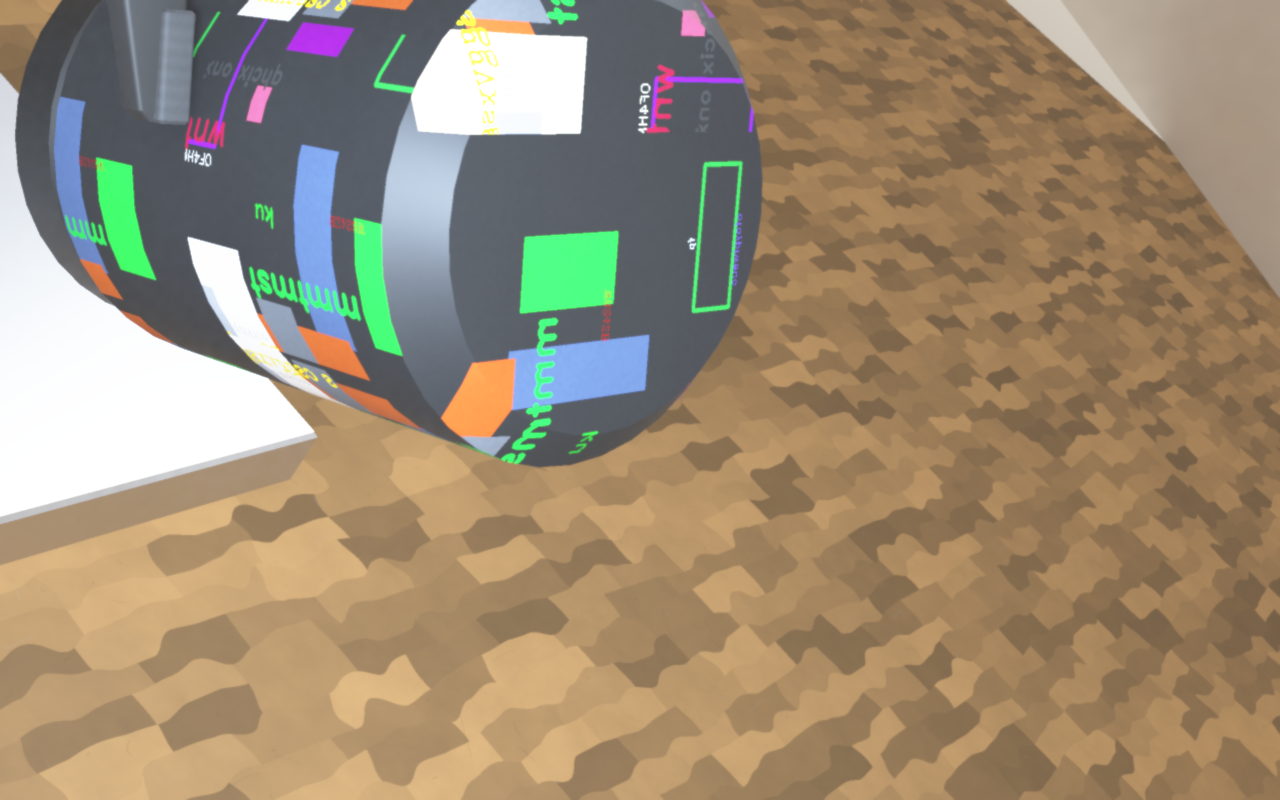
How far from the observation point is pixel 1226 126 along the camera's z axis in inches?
182.94

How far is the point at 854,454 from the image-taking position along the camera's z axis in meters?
2.532

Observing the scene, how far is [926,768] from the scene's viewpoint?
2.070m

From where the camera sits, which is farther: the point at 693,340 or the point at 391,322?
the point at 693,340

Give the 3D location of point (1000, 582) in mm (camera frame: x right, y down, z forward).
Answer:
(483, 245, 2497)

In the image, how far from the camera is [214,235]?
26.2cm

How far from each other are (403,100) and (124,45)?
0.047 meters

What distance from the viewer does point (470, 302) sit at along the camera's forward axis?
239mm

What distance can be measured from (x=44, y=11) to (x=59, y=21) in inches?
79.88

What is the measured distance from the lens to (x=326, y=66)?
9.69 inches

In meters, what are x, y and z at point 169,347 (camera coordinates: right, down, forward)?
(-0.193, -0.022, 0.763)

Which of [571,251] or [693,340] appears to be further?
[693,340]

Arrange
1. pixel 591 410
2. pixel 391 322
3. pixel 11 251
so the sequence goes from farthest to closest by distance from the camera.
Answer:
pixel 11 251 > pixel 591 410 > pixel 391 322

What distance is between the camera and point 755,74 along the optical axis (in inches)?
135.08

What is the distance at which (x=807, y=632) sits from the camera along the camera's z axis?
2.137m

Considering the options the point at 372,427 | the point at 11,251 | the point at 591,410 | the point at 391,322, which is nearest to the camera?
the point at 391,322

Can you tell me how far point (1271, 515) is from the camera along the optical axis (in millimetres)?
3258

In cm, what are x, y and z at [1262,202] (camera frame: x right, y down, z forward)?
(149.4, -47.4, 446.8)

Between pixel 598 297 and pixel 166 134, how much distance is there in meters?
0.068

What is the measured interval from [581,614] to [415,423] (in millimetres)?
1675

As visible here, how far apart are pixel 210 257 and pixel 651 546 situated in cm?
183.2

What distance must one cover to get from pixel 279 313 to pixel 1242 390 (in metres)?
3.637
